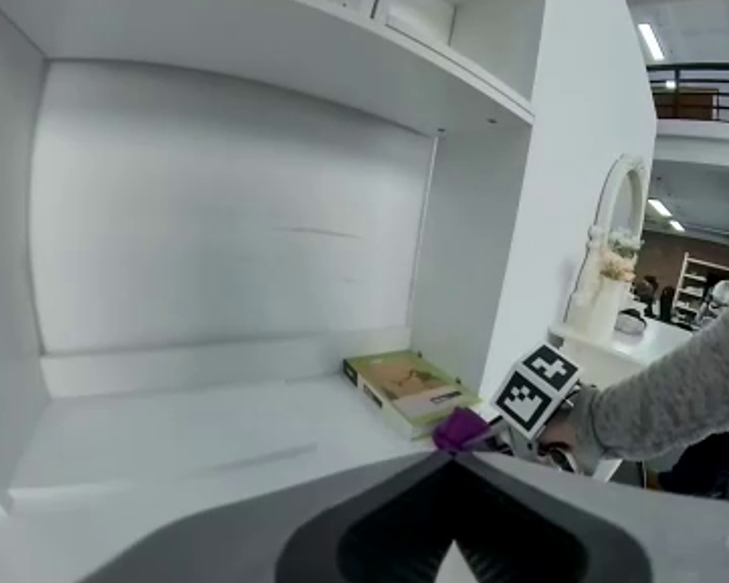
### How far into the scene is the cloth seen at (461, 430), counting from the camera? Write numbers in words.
forty centimetres

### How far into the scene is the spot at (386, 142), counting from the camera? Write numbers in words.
fifty-six centimetres

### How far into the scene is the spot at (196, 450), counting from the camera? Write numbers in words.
thirty-six centimetres

